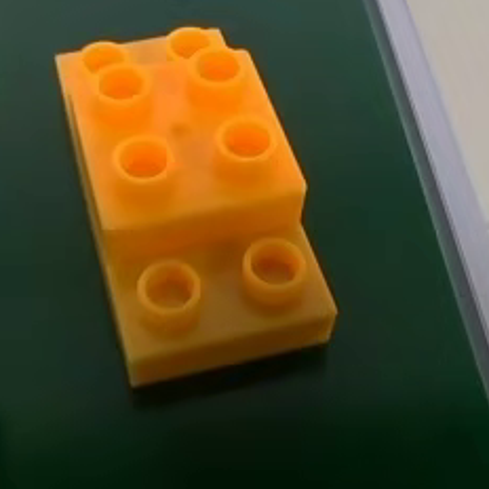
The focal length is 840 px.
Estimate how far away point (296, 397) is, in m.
0.117
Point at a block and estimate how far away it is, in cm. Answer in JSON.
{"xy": [188, 199], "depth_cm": 11.3}
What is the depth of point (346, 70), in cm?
15.1
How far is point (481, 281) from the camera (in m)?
0.128
